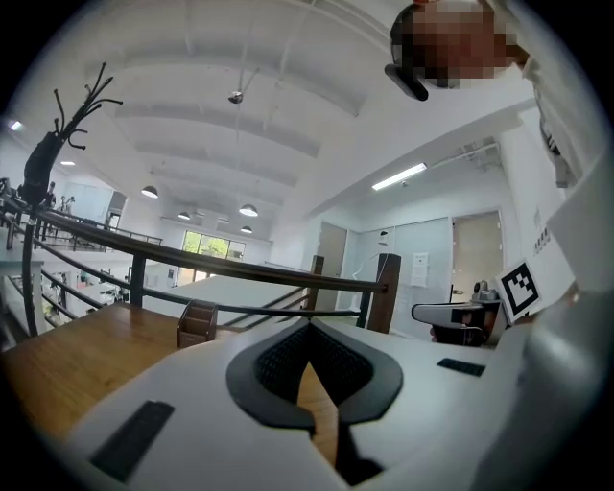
Query: The dark railing seen at x=240, y=274 is how far from the camera?
Result: approx. 2.1 ft
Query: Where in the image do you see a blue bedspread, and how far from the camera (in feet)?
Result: not found
Query: Tell me: the small brown box or the point at x=326, y=162, which is nearer the camera?
Result: the small brown box
